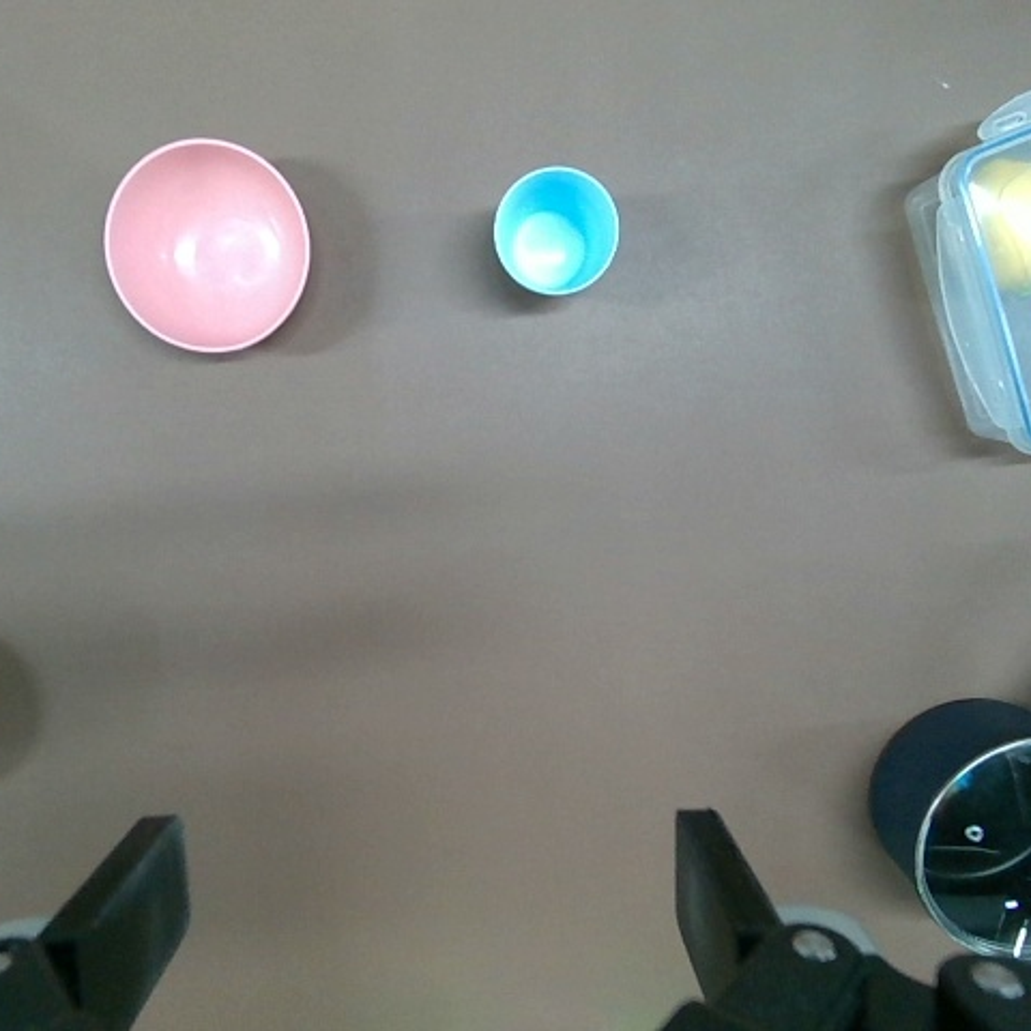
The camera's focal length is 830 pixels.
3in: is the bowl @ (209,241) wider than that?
yep
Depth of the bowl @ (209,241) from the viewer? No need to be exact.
58cm
